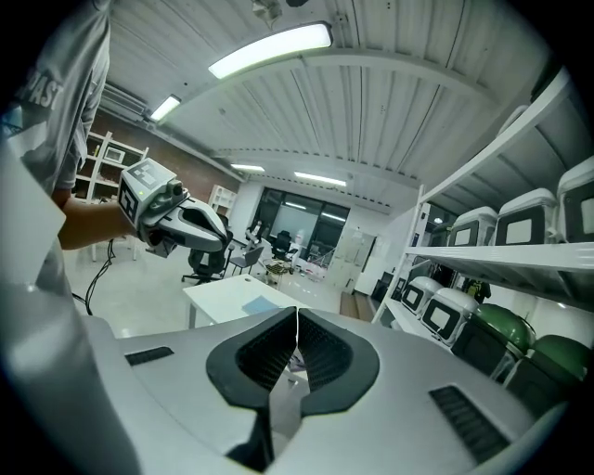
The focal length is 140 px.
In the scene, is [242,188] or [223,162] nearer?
[223,162]

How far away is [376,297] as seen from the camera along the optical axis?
10.432 feet

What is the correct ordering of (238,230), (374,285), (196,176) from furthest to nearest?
(238,230), (196,176), (374,285)

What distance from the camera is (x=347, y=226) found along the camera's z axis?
4.128 meters

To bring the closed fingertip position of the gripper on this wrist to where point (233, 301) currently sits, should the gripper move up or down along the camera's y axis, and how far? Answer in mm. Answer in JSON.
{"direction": "down", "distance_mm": 310}

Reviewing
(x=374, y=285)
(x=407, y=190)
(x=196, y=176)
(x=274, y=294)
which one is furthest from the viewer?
(x=196, y=176)

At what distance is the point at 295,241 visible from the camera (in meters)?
4.591

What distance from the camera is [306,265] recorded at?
4472 mm

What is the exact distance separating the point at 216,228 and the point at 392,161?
277.0 centimetres

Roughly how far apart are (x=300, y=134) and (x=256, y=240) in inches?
126.59

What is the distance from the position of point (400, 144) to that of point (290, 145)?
6.694 ft

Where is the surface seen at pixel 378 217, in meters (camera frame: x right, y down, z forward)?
(2.445, -0.697, 3.868)

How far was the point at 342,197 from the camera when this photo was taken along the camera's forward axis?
4224mm

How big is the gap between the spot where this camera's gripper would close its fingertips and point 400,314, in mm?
964

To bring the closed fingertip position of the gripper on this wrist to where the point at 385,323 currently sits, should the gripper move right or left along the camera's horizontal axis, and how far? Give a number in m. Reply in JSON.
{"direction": "right", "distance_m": 1.589}

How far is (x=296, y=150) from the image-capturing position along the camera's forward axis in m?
2.710

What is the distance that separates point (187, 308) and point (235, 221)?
16.214 ft

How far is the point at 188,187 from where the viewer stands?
3735 mm

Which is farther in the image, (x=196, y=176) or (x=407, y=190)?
(x=196, y=176)

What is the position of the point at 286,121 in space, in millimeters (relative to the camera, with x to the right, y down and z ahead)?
(-175, -1948, 1900)

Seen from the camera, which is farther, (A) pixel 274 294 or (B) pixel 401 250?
(B) pixel 401 250

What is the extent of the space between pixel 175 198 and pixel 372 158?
2775 millimetres

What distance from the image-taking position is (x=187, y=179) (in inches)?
141.16

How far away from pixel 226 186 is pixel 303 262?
4189mm

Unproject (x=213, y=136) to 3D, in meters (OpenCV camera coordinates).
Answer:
(-2.135, -2.675, 2.820)

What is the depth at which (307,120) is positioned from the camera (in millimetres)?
1738

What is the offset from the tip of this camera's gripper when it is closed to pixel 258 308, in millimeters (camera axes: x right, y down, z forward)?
(-220, 348, 663)
